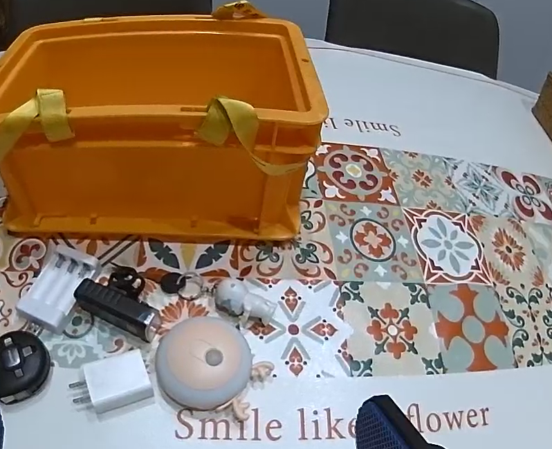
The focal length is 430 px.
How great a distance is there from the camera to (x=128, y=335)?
0.326 metres

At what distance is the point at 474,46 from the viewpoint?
2.497 ft

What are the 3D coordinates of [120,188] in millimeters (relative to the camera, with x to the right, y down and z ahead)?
(-133, -33, 354)

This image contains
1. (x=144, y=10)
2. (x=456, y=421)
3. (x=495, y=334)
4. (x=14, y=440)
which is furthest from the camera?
(x=144, y=10)

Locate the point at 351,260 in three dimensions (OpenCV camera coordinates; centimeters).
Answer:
(7.4, 3.3, 41.3)

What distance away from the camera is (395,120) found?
1.947ft

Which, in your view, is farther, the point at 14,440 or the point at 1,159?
the point at 1,159

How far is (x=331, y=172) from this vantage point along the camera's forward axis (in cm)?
49.3

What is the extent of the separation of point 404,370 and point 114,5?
28.90 inches

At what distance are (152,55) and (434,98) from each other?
0.466 metres

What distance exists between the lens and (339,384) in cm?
32.8

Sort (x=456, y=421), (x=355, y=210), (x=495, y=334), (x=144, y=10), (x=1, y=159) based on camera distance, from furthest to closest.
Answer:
(x=144, y=10) → (x=355, y=210) → (x=495, y=334) → (x=456, y=421) → (x=1, y=159)

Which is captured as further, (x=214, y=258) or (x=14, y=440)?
(x=214, y=258)

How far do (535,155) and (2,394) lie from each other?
79.2 centimetres

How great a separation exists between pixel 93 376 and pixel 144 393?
0.040 meters

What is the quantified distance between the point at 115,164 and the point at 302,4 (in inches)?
36.33

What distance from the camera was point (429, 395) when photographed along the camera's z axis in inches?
13.11

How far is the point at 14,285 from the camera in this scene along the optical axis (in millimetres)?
337

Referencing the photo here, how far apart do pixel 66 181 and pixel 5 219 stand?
3.53 inches

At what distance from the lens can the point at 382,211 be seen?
464 mm

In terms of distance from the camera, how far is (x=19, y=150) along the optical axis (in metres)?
0.291

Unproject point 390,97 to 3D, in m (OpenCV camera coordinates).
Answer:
(0.186, -0.199, 0.638)
